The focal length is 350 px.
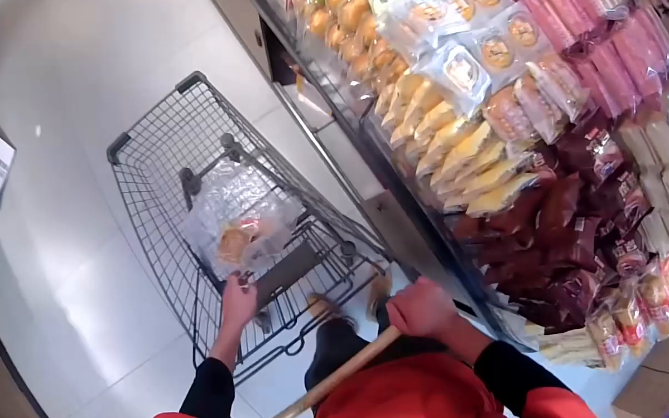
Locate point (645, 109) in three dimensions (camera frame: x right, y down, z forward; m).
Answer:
(0.492, -0.155, 0.361)

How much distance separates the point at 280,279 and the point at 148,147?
61.1 centimetres

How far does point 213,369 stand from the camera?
509 millimetres

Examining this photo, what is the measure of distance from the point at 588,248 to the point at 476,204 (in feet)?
0.719

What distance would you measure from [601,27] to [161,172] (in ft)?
4.031

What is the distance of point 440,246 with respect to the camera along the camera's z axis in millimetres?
884

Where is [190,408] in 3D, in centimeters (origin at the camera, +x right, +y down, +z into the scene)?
(-23.1, 31.2, 43.8)

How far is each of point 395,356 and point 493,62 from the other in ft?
1.750

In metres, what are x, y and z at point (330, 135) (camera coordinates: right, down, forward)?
(-0.021, -0.338, 1.553)

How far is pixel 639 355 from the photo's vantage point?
1.571 ft

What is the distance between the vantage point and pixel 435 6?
42.5 cm

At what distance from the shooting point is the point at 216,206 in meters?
1.083

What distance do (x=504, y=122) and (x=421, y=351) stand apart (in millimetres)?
431

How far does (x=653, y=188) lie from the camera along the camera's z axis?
1.312 ft

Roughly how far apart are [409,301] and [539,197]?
294 millimetres

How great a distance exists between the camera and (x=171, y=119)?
0.944 m

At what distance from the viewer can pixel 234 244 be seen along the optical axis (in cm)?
99.2

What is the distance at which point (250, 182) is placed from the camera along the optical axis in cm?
108.8
